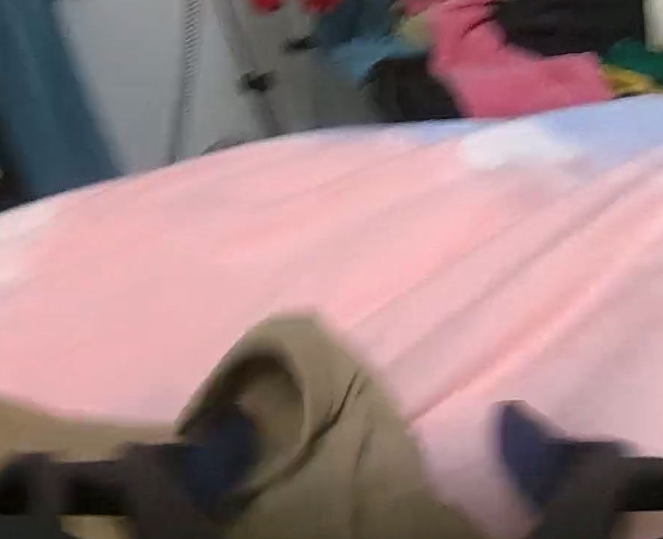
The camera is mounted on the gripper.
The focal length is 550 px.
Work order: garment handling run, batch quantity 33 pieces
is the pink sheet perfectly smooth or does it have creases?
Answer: It has creases running across it.
Distance of the surface at (150,94) from the lens? A rough figure will do.
Answer: Roughly 140 cm.
What's the distance from my viewpoint to the surface at (658,331)? A rough figure will do.
Answer: Roughly 16 cm.
If I drew a straight line from the pink bed cover near (511,238) to the surface at (338,113), how long would it be? A rough figure will do.
Answer: Roughly 94 cm.
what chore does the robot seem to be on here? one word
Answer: Laundry
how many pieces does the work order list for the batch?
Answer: The work order lists 33 pieces.
Can you tell how much farther the camera is from the surface at (404,26) than from the pink bed cover near (511,238)? A rough figure will do.
Answer: Roughly 79 cm.
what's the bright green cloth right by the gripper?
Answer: The cloth by the gripper is khaki brown, not bright green.
